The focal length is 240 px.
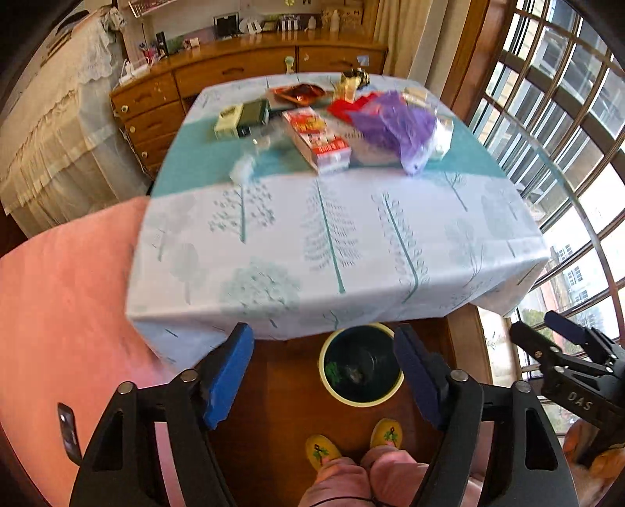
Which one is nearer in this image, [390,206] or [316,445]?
[390,206]

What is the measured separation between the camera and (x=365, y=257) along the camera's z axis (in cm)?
26.0

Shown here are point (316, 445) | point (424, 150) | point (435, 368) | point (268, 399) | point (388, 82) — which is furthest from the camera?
point (268, 399)

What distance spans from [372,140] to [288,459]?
3.132ft

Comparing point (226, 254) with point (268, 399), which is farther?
point (268, 399)

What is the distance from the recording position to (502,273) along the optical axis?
27.5cm

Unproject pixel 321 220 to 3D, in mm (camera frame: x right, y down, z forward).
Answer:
(-1, -55, 280)

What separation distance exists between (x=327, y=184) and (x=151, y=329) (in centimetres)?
29.0

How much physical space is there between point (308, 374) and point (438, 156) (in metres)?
0.759

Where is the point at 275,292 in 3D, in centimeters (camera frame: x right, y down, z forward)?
(-4.6, 2.6, 23.8)

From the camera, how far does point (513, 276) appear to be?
28.6 cm

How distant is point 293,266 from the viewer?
25.1 cm

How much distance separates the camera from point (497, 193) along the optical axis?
0.332m

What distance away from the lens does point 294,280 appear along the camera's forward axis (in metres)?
0.245

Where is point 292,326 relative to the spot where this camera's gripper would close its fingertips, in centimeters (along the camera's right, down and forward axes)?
(-3.4, 3.5, 14.3)

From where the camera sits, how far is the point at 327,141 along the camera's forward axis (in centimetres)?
29.4

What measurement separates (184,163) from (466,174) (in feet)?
1.578

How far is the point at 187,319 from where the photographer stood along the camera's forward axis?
22.6 cm

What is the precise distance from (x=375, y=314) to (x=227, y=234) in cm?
20.1

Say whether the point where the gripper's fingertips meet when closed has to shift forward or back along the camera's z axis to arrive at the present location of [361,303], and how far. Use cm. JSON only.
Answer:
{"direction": "forward", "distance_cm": 11.9}

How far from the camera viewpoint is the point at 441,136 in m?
0.281

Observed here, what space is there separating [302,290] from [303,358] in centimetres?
64.6

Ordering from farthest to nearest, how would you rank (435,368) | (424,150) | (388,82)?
(388,82), (424,150), (435,368)

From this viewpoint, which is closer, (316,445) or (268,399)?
(316,445)

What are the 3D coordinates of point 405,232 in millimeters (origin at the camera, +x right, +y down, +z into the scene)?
(101, -42, 278)

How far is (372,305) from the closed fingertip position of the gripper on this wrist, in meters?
0.141

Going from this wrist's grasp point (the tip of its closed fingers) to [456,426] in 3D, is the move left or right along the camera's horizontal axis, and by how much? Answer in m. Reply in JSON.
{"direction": "right", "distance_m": 0.040}
